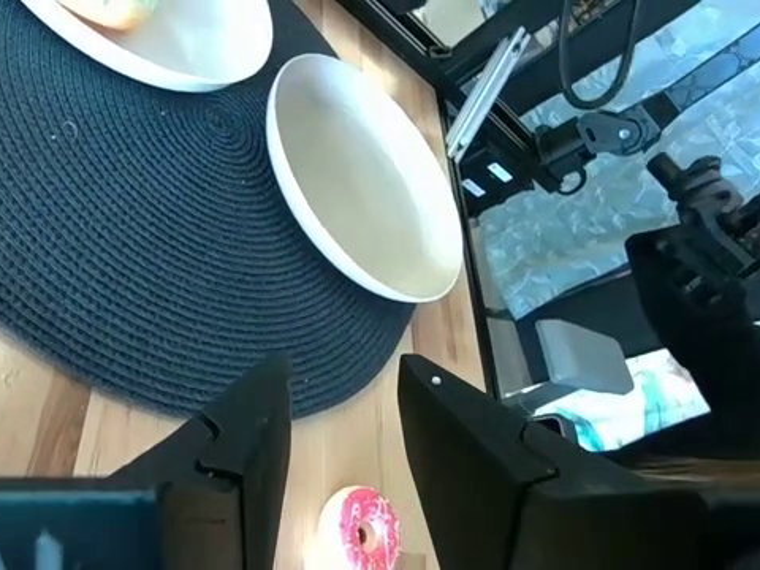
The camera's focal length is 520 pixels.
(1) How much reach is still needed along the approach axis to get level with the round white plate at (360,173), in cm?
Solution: Roughly 32.0 cm ahead of the tips.
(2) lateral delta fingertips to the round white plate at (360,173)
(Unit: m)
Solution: 0.029 m to the right, roughly.
